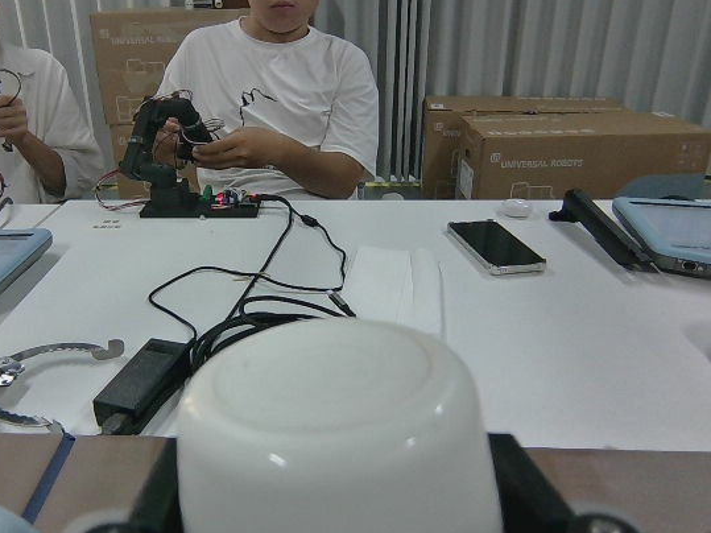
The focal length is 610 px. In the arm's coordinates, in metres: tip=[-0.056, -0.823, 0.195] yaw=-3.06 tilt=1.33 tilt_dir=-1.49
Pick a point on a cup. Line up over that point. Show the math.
Cup: pixel (335, 453)
Where the gripper would land: (336, 460)
Gap right in the picture ~ -0.002 m
Gap up in the picture ~ -0.042 m
Picture right, in the arm's axes = (cos(yaw), sin(yaw)) = (cos(-3.06), sin(-3.06)) = (-0.997, -0.082)
Picture up, in the arm's axes = (-sin(yaw), cos(yaw)) = (0.082, -0.997)
Move = gap right * picture right + gap up * picture up = -0.002 * (-0.997, -0.082) + (-0.042) * (0.082, -0.997) = (-0.001, 0.042) m
Target = tip + move = (-0.056, -0.823) + (-0.001, 0.042) = (-0.057, -0.781) m
Length of the move = sqrt((-0.001)**2 + 0.042**2) = 0.042 m
Lined up to begin with (within 0.02 m)? 0.042 >= 0.02, so no
